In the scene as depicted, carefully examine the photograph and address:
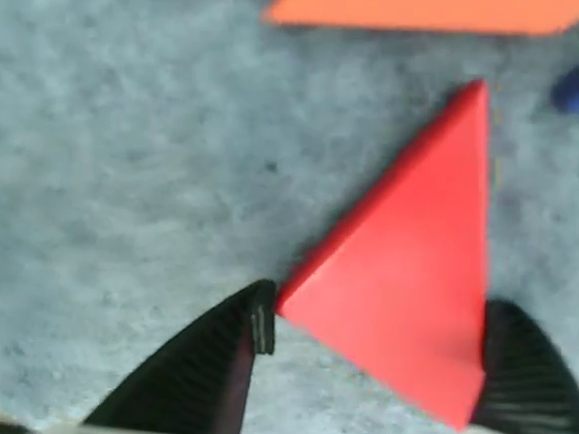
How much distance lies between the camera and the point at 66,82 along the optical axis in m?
0.096

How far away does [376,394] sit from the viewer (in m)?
0.121

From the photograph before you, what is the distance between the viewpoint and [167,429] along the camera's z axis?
0.261 feet

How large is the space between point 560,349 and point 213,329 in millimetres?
75

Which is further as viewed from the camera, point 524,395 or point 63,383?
point 63,383

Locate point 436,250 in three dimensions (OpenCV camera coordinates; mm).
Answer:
(29, 7, 91)

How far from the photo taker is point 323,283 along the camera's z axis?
98mm

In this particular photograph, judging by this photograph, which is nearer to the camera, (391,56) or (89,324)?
(391,56)

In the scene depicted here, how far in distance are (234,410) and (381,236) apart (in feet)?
0.147

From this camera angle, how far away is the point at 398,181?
0.085m

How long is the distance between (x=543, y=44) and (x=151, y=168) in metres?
0.078

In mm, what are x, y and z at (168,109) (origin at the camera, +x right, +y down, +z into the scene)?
(-24, -22, 94)

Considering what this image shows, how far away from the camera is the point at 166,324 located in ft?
0.410

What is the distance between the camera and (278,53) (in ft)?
0.274

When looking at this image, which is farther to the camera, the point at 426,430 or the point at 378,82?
the point at 426,430

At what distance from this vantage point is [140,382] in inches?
3.44

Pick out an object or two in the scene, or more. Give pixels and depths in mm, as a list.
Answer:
- red triangle (411, 270): 94 mm

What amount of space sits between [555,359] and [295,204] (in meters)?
0.058
